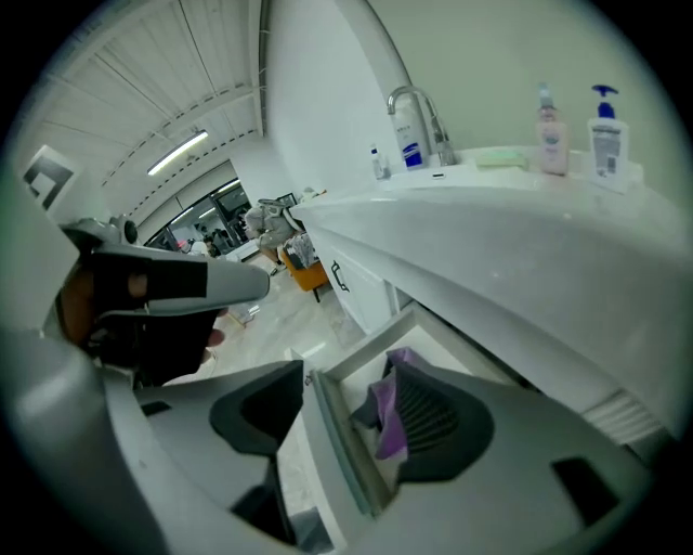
Operator: The spot at pixel 292,268 nearer to the lens than the drawer at pixel 362,345? Yes or no?
Robot: no
Operator: What's the range from the camera to the spot at pixel 317,167?
Robot: 144.3 cm
Operator: How far into the scene is the sink worktop at pixel 487,249, counting from the camera?
Robot: 5.6 cm
Operator: What's the camera depth reading for the spot at pixel 293,177?
Robot: 246.6 cm
Operator: Which one is less deep in the scene, the spot at pixel 330,324 or the spot at pixel 421,266?
Robot: the spot at pixel 421,266
Operator: Depth reading at the spot at pixel 340,310?
Robot: 120.6 cm
Operator: Checking: how far is the spot at pixel 327,181 from my camera right now?
Robot: 142.8 cm
